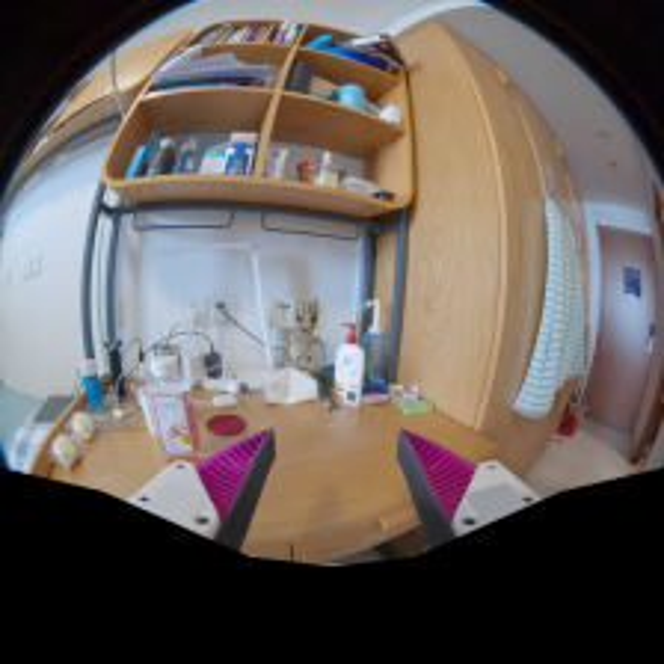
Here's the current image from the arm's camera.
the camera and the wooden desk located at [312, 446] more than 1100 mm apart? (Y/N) N
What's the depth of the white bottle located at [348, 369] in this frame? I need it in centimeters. 65.8
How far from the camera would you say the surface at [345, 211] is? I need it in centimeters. 68.1
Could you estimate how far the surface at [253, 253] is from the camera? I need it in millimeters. 656
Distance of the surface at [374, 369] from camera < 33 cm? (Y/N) N
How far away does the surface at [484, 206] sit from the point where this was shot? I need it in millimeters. 431
